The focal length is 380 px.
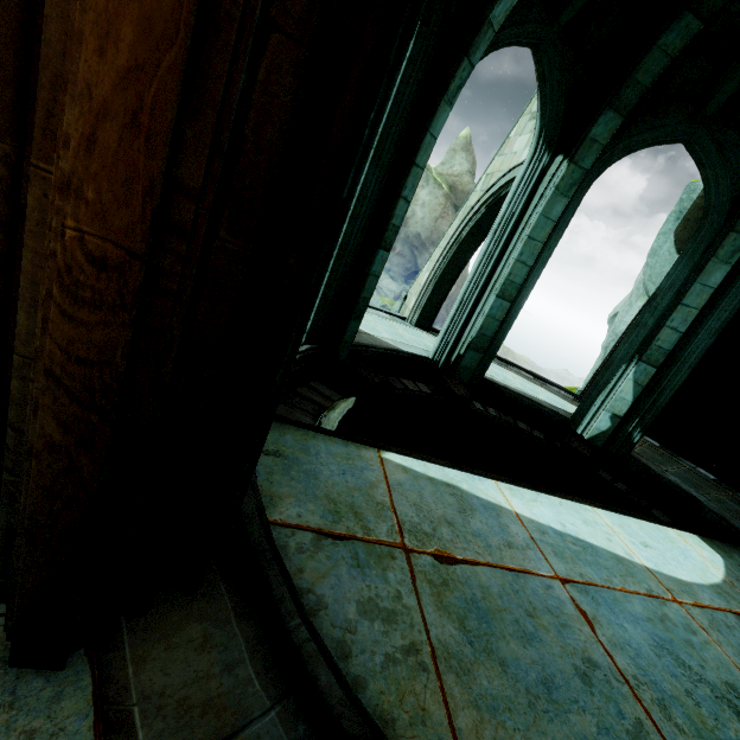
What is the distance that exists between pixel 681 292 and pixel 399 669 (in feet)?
27.4

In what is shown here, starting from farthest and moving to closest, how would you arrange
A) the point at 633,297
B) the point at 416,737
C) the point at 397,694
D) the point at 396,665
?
the point at 633,297, the point at 396,665, the point at 397,694, the point at 416,737

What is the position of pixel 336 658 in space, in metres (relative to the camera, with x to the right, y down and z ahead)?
(-0.19, 1.61, 2.11)

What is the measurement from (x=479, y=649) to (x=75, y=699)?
222 centimetres

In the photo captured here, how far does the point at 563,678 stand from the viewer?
8.41 feet

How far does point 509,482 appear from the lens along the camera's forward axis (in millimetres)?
5286

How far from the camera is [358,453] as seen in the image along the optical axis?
409cm

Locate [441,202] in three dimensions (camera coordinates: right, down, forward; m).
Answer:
(9.35, -21.76, 49.30)

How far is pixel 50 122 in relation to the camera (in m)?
1.06

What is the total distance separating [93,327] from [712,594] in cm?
639

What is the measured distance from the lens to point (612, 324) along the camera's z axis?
47.5 feet

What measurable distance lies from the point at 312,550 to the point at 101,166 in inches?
99.6

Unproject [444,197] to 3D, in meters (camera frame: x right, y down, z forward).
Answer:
(9.66, -22.39, 49.34)

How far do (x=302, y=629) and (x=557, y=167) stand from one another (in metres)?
8.00

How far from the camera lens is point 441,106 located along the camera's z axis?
515 cm

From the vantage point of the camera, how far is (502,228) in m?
7.57

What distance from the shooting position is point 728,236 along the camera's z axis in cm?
663

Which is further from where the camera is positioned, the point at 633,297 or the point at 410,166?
the point at 633,297

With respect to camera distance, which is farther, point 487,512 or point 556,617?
point 487,512

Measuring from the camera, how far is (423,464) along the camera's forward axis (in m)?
4.44

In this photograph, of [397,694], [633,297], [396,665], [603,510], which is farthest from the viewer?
[633,297]

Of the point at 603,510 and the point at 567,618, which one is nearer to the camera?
the point at 567,618

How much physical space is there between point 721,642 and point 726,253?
6.34 m
